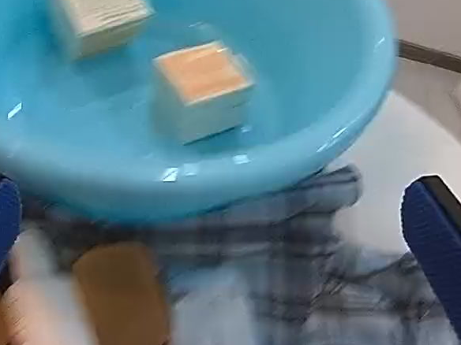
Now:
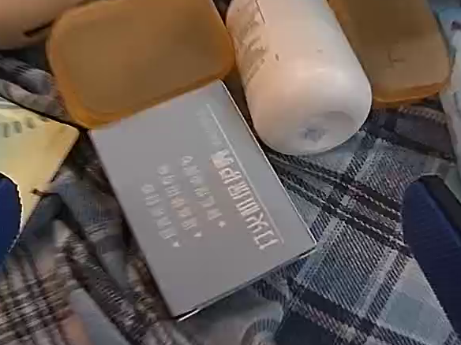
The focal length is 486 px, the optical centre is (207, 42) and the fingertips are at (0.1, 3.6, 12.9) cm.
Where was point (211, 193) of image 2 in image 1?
out of view
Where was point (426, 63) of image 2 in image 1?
[150, 331]
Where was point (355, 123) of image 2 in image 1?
out of view
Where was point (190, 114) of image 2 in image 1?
out of view
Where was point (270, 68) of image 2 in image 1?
out of view
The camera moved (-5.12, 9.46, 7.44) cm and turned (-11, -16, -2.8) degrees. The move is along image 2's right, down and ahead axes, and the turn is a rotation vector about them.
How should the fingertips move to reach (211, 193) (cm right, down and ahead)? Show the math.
Same point in image 1: out of view, so can't triangulate
Estimated depth: about 13.6 cm
Right of the camera: about 0.1 cm
Down from the camera: about 4.4 cm
Offset = (right, down, depth) - fingertips = (0.1, 4.4, 13.6) - (0.1, 3.6, 12.9) = (0.0, 0.8, 0.7) cm
If I closed now, would that point be between the fingertips? yes
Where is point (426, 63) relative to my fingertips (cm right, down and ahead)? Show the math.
Same point in image 1: (150, 331)
Lens distortion: too large to triangulate
Estimated depth: about 16.4 cm
Right of the camera: about 8.0 cm
Down from the camera: about 0.8 cm
Offset = (right, down, depth) - fingertips = (8.0, 0.8, 16.4) - (0.1, 3.6, 12.9) = (7.9, -2.8, 3.5) cm
If I closed now, would that point be between the fingertips? no
